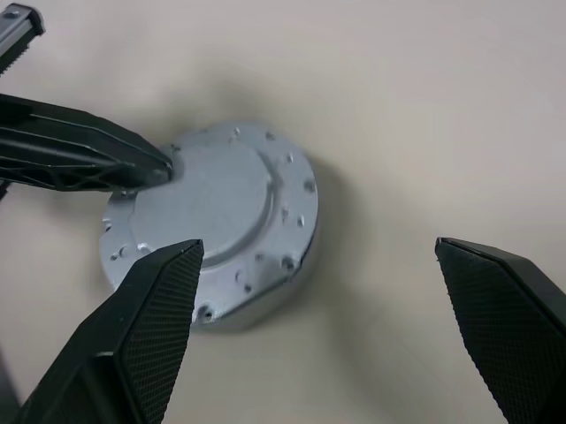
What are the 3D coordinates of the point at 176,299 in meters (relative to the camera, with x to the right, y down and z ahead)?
(-0.023, 0.020, 0.079)

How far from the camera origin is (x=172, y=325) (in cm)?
7.6

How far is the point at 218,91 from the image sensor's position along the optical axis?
21.7 cm

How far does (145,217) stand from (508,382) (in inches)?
5.00

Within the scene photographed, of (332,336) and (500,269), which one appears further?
(332,336)

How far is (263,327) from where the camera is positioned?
14.9cm

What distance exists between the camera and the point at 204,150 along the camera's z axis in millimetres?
153

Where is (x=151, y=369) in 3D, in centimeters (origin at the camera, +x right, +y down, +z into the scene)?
(-2.3, 2.9, 6.4)

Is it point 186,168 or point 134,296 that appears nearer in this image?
point 134,296

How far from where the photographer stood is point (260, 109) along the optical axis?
207mm

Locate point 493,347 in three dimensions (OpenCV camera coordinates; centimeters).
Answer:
(4.6, 2.9, 7.4)

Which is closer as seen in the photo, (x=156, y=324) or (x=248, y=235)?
(x=156, y=324)

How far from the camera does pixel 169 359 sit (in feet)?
0.237

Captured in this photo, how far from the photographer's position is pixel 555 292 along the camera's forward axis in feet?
0.212

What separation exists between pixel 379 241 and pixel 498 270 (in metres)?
0.085

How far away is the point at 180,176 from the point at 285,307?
7.2cm

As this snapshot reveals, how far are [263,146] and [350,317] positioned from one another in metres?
0.082

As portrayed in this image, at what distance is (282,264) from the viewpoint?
13.0cm

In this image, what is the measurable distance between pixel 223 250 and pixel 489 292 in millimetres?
86

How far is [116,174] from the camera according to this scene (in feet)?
0.441

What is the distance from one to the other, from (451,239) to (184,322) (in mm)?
73
